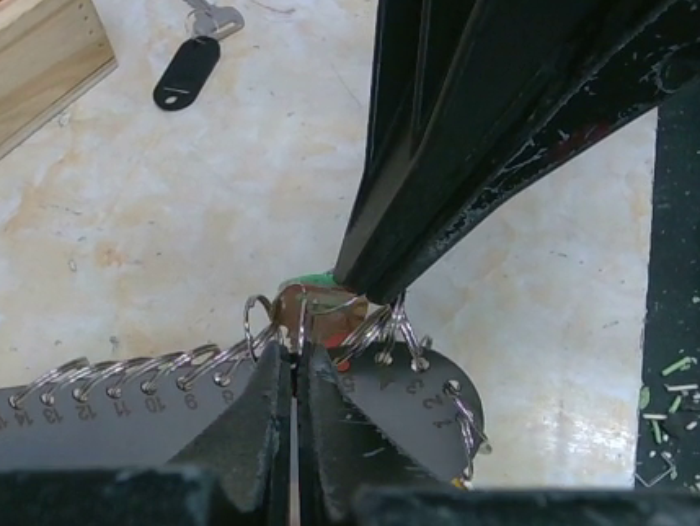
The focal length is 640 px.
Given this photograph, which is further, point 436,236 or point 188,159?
point 188,159

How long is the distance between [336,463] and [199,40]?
28.7 centimetres

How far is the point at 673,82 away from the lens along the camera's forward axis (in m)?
0.110

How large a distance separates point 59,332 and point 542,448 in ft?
0.596

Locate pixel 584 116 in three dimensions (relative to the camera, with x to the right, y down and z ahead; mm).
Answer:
(41, -26, 117)

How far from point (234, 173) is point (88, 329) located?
9.0 centimetres

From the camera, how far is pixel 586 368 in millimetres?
227

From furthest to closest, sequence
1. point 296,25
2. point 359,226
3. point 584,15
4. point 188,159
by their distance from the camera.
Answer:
point 296,25 → point 188,159 → point 359,226 → point 584,15

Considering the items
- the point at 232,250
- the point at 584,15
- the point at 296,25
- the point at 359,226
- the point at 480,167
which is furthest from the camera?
the point at 296,25

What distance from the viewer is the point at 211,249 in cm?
25.8

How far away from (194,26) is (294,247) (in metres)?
0.148

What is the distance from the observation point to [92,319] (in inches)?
9.54

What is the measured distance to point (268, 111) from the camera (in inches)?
11.64

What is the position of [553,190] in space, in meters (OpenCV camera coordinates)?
(0.082, -0.029, 0.267)

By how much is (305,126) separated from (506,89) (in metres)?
0.185

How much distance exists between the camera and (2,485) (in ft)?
0.107

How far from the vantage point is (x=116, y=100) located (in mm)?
304

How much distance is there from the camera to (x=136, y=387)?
6.34 inches

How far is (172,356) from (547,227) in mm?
161

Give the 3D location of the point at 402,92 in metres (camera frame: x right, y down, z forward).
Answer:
(0.012, -0.041, 0.156)

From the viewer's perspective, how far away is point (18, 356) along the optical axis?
235mm

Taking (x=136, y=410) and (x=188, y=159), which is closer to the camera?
(x=136, y=410)

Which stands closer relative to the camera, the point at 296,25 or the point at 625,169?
the point at 625,169
